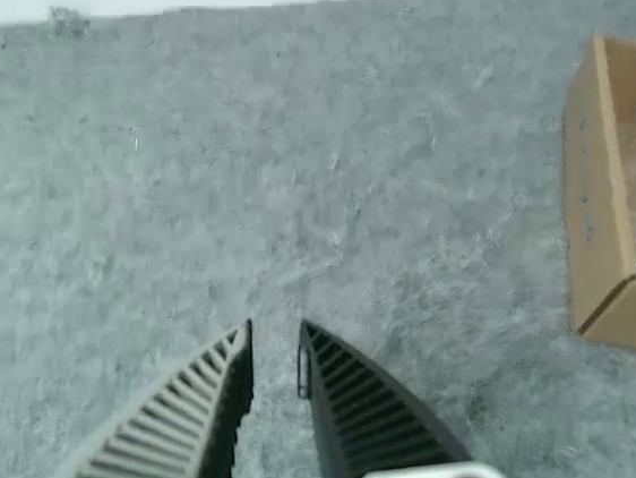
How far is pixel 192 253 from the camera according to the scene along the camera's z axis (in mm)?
296

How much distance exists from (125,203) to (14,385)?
12.3 cm

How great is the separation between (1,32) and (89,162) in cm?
22.5

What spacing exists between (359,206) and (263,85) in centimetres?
14.6

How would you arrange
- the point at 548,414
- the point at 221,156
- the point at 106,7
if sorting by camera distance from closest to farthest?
the point at 548,414, the point at 221,156, the point at 106,7

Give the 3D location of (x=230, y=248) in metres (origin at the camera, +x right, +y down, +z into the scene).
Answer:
(-0.051, 0.006, 0.295)

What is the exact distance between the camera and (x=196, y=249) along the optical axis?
0.975 ft

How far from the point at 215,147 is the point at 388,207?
0.13 metres

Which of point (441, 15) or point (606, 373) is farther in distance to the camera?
point (441, 15)

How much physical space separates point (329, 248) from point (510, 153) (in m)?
0.14

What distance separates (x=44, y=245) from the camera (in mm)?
312

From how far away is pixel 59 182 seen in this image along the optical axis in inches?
13.47

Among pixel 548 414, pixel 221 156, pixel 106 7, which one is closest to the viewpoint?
pixel 548 414

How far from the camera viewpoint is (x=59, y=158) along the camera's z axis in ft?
1.17

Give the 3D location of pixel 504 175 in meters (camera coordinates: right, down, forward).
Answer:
(0.115, -0.039, 0.320)

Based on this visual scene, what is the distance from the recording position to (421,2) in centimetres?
45.8

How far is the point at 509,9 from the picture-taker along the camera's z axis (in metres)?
0.44

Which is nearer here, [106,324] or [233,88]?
[106,324]

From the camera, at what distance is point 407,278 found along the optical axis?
0.28 m

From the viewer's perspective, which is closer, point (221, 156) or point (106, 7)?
point (221, 156)

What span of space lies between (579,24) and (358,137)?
0.733 feet

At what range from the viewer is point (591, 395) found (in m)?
0.23

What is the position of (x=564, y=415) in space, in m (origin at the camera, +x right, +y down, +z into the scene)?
(0.109, 0.078, 0.227)
